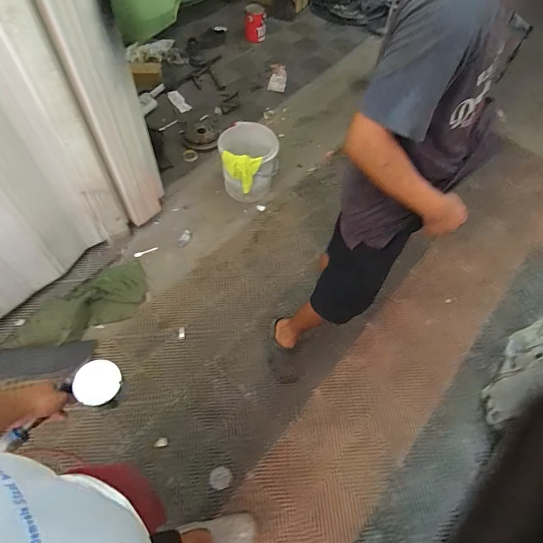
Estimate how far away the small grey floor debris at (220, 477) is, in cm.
131.7
